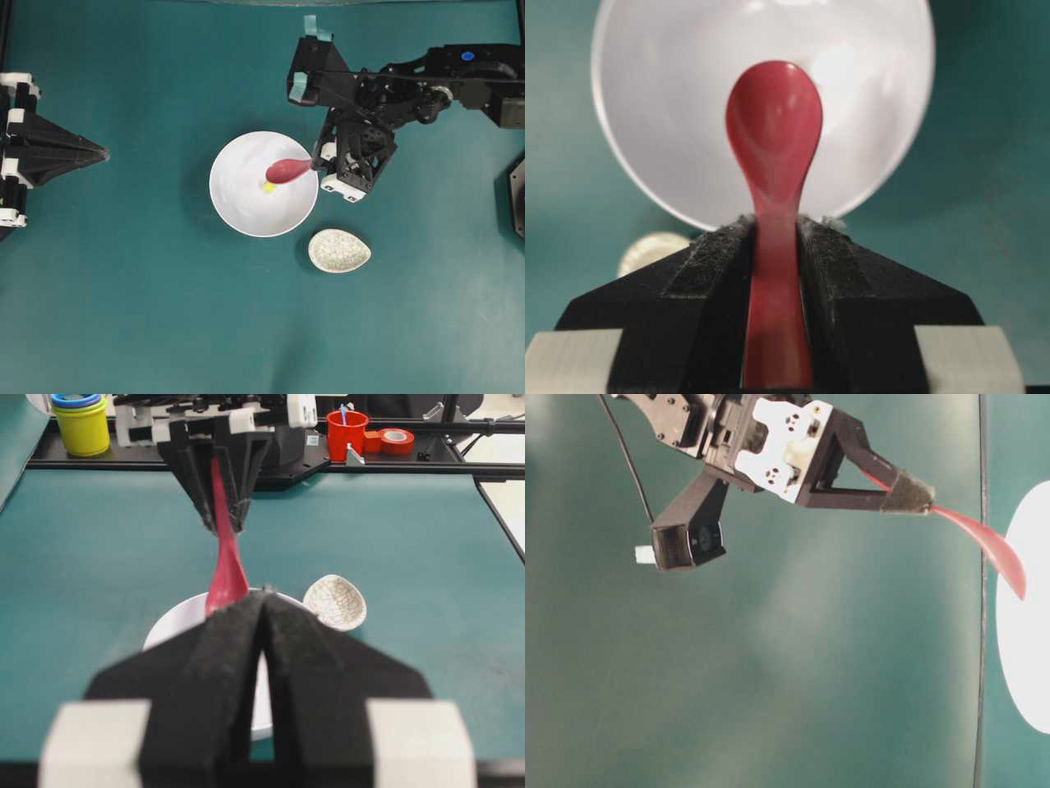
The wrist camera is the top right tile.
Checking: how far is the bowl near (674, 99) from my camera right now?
Looks like 27.0 centimetres.

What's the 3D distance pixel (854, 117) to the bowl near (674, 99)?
Estimated: 9.2 centimetres.

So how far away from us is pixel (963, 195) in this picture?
It's about 28.0 centimetres away.

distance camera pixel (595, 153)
Roughly 33.3 centimetres.

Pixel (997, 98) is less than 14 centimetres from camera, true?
No.

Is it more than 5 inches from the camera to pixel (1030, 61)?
Yes.

